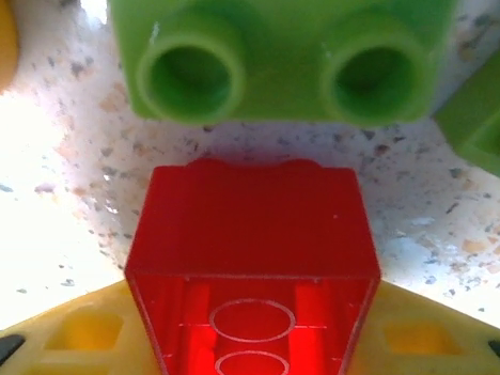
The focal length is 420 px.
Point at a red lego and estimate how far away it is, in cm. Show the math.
Location: (253, 274)
Endpoints: (127, 278), (379, 278)
Apparent size = 379 - 127 = 252 px
Physical size ≈ 3.1 cm
Depth = focal length · physical size / apparent size = 420 · 3.1 / 252 = 5.2 cm
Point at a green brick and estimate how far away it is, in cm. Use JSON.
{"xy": [267, 1], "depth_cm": 3.6}
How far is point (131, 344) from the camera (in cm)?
6.0
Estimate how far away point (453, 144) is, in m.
0.060
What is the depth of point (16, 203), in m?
0.080
